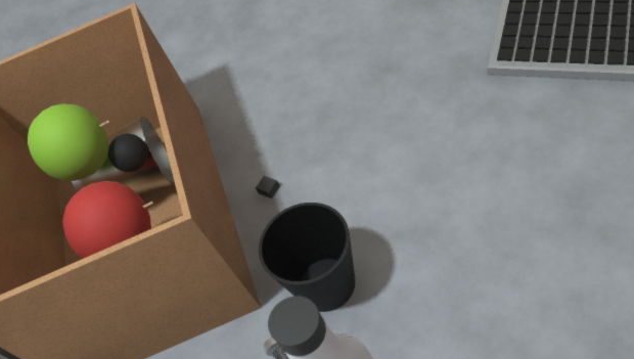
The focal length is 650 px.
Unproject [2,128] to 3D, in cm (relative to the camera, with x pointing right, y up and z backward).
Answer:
(-34.6, 5.6, -73.0)

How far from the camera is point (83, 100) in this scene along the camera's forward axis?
75.8 centimetres

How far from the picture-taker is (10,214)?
0.661 m

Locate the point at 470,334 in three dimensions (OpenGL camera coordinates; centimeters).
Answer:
(13.6, -13.8, -57.3)

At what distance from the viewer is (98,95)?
760 millimetres

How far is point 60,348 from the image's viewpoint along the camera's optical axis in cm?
58.3

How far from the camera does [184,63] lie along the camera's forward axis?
2.910 feet

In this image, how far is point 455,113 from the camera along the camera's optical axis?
721 mm

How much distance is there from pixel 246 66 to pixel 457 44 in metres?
0.268

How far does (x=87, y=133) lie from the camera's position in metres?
0.632

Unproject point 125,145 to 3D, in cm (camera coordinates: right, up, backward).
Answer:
(-19.3, 3.4, -66.3)

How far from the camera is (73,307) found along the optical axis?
545 mm

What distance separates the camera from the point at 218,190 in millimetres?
698
